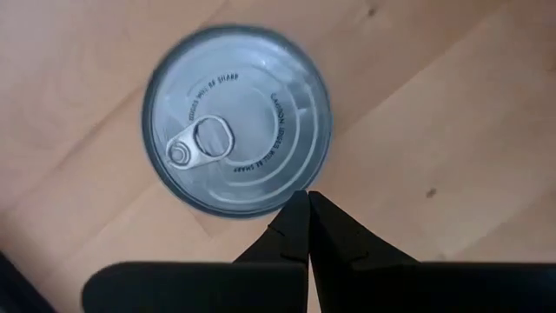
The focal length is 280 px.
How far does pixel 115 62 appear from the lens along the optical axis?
6.43 inches

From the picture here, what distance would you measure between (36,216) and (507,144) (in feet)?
0.940

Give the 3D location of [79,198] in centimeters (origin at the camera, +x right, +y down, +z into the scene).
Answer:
(-12.7, 2.4, 17.6)

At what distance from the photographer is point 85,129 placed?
17.0 cm

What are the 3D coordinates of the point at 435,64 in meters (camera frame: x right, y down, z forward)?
(0.083, -0.051, 0.149)

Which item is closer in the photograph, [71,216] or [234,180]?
[234,180]

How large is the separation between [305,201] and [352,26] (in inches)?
4.14

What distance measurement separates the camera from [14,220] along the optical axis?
18.2cm

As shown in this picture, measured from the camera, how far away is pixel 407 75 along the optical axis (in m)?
0.151

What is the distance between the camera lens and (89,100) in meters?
0.168

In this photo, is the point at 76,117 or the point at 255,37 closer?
the point at 255,37

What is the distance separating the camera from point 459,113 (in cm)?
15.1

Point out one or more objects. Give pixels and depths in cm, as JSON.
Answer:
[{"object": "silver pull-tab tin", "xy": [236, 121], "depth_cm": 13.5}]

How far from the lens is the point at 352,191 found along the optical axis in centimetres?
16.1

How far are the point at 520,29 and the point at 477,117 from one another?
0.048 metres

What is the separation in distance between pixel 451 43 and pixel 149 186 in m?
0.188

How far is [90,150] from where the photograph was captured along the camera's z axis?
172 mm

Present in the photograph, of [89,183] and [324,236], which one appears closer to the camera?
[324,236]
